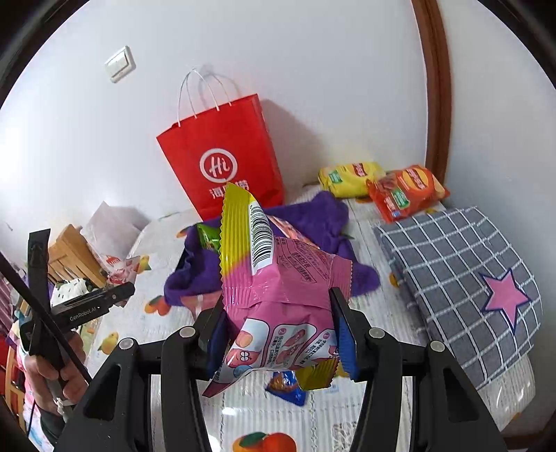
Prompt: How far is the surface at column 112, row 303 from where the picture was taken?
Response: 18 cm

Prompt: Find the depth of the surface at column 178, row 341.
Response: 7 cm

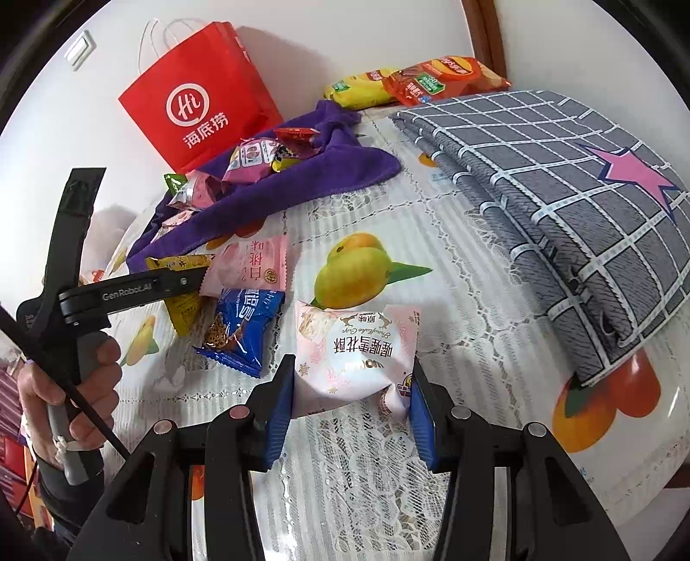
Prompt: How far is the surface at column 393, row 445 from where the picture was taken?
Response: 11 cm

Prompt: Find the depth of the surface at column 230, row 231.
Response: 26 cm

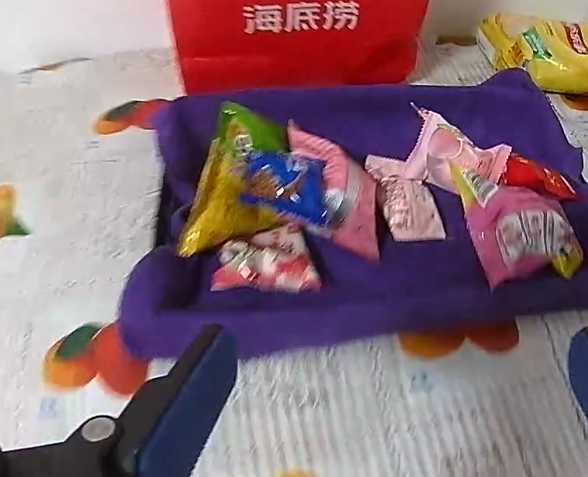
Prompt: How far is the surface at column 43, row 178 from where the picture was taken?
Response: 39 cm

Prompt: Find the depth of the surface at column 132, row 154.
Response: 40 cm

